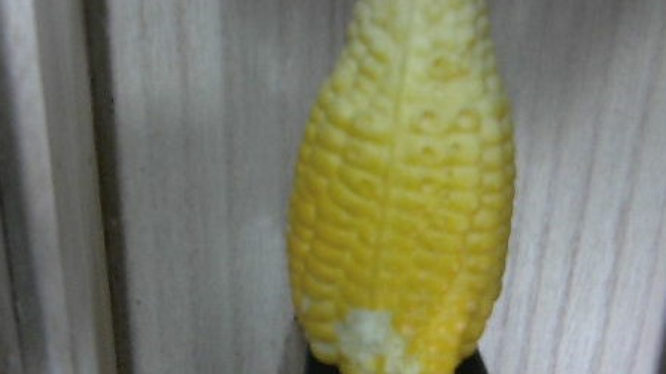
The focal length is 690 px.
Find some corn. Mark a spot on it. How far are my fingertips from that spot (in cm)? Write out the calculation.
Where the fingertips would meet: at (386, 365), depth: about 16.0 cm
Corn: at (404, 188), depth: about 11.4 cm
Forward = object depth - fingertip depth = 11.4 - 16.0 = -4.6 cm
Right of the fingertips: about -0.1 cm
Down from the fingertips: about -4.6 cm
Distance = sqrt(forward^2 + right^2 + down^2) = sqrt((-4.6)^2 + (-0.1)^2 + (-4.6)^2) = 6.5 cm
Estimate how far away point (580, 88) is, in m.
0.169
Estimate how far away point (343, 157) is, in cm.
11.7
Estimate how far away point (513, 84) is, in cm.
16.7
